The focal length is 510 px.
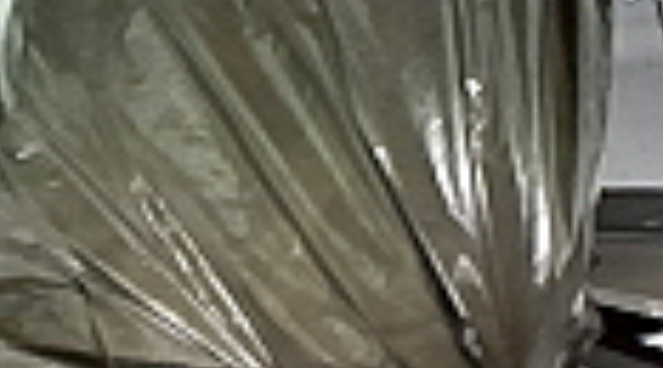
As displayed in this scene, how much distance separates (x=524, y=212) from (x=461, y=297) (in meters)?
0.03

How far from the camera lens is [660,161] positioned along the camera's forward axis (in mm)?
556

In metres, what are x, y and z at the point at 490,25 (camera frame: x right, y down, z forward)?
(0.043, -0.043, 0.135)

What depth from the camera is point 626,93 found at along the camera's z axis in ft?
1.81

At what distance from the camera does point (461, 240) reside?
0.13 metres

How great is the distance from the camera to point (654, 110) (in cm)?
55.8

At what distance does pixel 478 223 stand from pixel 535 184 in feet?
0.06

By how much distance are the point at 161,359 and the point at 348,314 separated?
0.06 metres

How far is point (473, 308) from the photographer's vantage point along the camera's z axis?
0.13 meters

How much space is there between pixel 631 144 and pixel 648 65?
97 millimetres

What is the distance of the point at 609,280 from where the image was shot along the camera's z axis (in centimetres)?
23.2

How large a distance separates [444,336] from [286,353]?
1.74 inches

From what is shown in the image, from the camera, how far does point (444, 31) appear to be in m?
0.13

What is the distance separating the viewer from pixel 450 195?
0.432ft

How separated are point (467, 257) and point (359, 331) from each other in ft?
0.11

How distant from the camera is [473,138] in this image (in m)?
0.13

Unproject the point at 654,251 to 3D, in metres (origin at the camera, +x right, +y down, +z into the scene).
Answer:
(0.142, 0.030, 0.221)

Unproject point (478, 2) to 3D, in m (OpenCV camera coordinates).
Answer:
(0.040, -0.049, 0.136)
